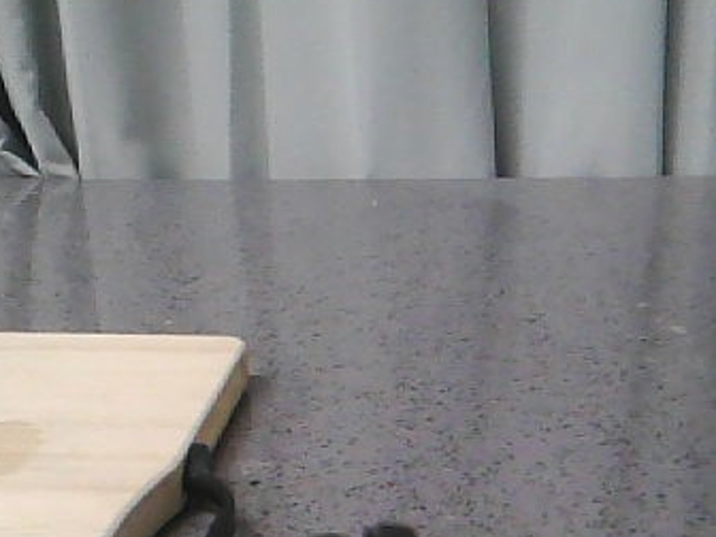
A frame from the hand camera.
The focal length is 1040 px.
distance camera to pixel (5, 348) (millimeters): 401
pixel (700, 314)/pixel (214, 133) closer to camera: pixel (700, 314)
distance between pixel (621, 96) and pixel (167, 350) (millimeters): 414
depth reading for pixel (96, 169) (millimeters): 740
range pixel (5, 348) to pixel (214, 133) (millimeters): 370
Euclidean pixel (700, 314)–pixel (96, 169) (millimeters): 444
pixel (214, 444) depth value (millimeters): 357
